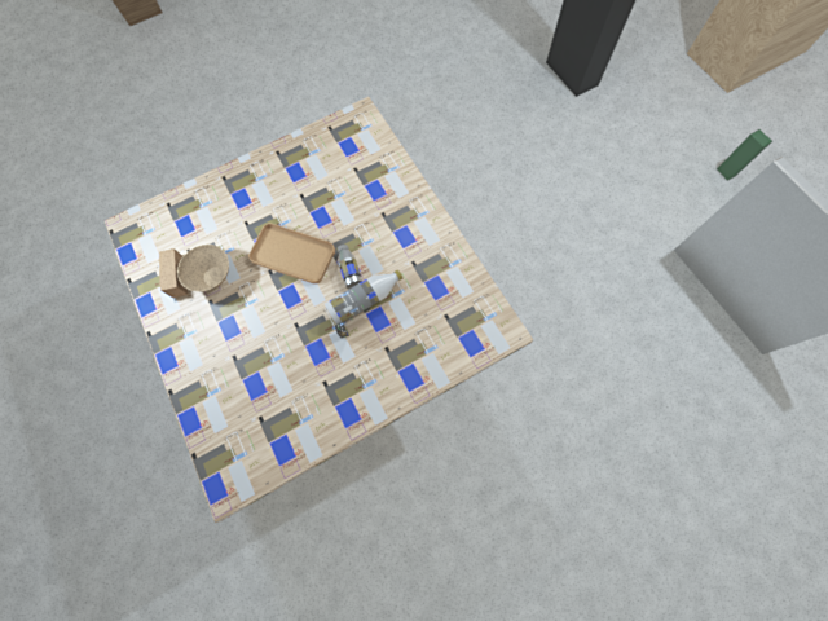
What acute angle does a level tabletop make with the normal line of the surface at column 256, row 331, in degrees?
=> 90
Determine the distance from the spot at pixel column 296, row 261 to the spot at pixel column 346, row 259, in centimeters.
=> 16.0
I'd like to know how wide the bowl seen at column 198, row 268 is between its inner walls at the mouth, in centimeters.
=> 13.7
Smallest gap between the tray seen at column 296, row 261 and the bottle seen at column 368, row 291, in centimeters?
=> 8.2
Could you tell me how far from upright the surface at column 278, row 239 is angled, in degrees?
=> 90
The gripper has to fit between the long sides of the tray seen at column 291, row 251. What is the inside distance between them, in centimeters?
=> 12.5
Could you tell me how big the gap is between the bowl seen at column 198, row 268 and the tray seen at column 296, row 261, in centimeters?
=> 6.0
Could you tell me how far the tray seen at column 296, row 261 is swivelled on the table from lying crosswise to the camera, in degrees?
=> 20
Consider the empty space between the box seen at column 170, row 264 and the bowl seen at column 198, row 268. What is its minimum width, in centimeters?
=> 1.4
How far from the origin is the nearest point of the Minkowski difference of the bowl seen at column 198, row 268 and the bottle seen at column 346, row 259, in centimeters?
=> 29.2
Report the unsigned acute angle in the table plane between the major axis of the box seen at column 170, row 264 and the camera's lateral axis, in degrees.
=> 77
